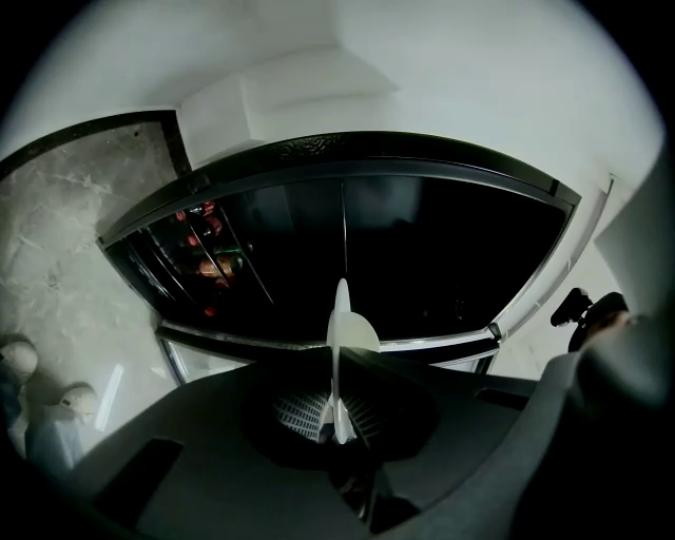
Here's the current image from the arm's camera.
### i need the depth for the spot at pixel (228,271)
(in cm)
34.6 cm

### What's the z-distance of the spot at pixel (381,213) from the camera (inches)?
16.9 in

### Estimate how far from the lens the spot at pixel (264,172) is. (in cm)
10.8 cm

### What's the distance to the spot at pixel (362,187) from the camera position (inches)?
15.1 in

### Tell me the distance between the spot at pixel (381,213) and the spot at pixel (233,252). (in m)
0.419 m

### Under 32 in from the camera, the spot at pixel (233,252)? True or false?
true

